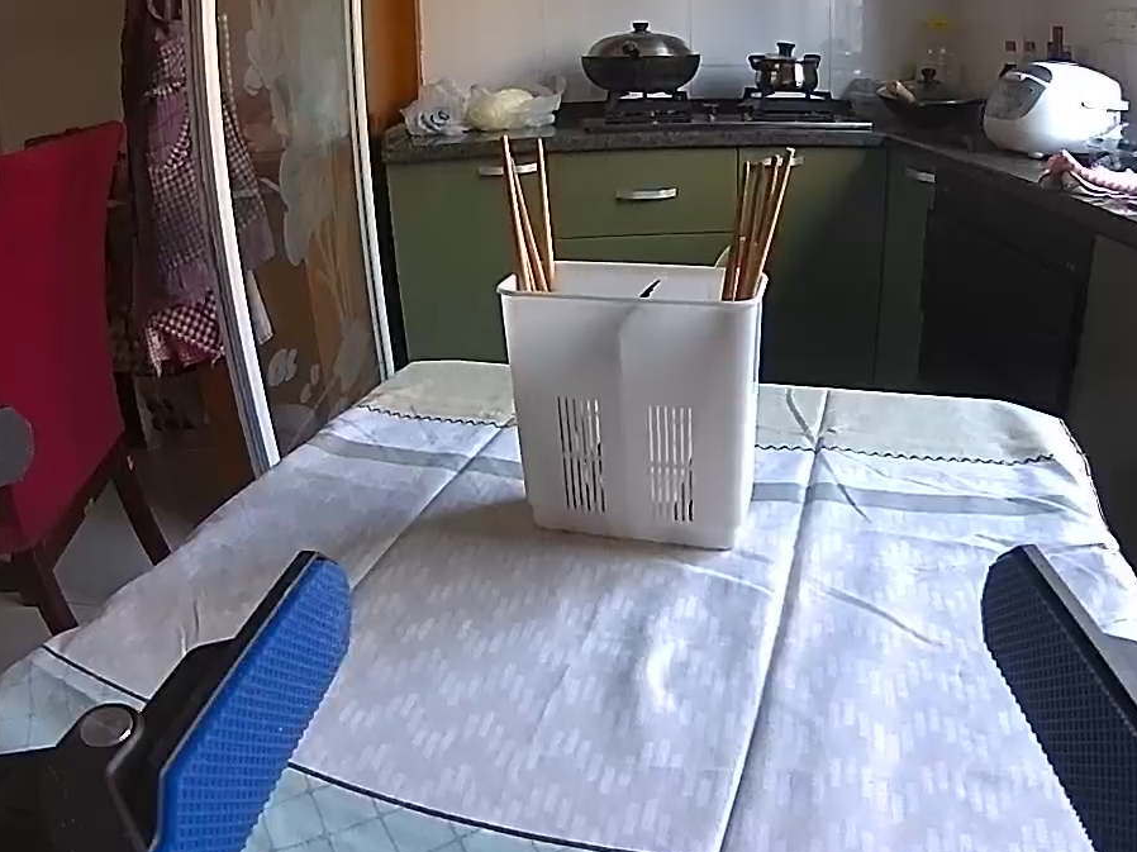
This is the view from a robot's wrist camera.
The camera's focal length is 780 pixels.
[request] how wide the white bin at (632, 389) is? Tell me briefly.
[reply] The white bin at (632, 389): about 13.7 centimetres.
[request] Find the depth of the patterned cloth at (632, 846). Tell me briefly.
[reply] Its depth is about 26.6 centimetres.
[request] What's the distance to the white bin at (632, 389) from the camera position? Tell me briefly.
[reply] That's 42.6 centimetres.
